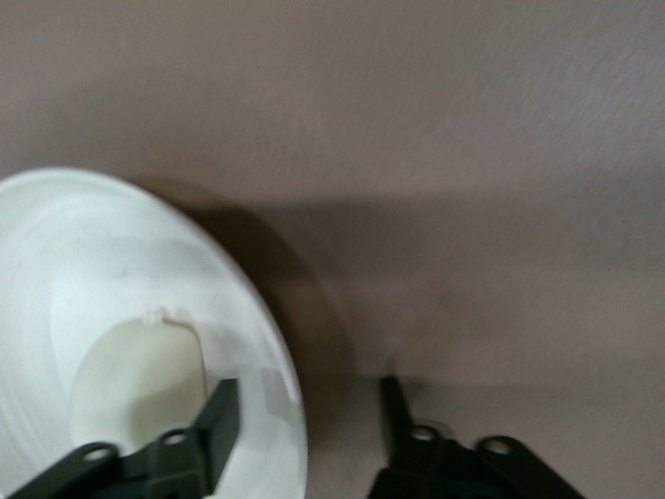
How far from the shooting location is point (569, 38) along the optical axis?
0.11 m

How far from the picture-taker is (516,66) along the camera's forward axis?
0.392 feet

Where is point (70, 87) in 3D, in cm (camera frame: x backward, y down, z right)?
(-17.3, -7.1, -11.5)

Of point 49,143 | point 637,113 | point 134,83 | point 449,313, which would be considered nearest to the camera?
point 637,113

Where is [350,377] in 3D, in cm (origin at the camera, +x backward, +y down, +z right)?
(-15.6, 4.9, 0.6)

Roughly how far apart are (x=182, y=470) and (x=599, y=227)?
0.13m

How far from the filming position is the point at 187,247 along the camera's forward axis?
159 mm

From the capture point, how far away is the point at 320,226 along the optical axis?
0.15m

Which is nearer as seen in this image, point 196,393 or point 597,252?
point 597,252

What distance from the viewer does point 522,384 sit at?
136 millimetres

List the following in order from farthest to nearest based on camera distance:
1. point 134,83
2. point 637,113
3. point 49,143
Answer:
point 49,143, point 134,83, point 637,113

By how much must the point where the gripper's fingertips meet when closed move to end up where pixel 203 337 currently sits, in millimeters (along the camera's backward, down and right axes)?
(-2, -24, -44)

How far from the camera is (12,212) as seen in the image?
0.17 m

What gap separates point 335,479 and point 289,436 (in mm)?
31

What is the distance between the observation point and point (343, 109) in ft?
0.45

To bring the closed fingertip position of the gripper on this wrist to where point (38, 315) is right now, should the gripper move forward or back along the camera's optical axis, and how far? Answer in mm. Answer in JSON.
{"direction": "forward", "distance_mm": 29}

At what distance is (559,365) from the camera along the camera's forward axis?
13.1cm

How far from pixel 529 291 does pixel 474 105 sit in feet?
0.20

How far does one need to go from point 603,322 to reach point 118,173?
0.19 metres

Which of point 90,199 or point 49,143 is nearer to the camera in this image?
point 90,199

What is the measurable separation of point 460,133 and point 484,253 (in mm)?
39

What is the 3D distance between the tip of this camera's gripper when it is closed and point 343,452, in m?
0.03

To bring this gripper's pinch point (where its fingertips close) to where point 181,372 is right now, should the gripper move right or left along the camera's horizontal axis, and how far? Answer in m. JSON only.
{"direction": "left", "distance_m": 0.052}

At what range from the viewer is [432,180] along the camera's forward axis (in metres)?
0.13

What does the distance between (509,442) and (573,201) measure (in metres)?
0.07

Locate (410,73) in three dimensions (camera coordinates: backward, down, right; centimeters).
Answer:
(-12.9, -5.7, 2.4)

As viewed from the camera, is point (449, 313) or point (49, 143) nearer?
point (449, 313)
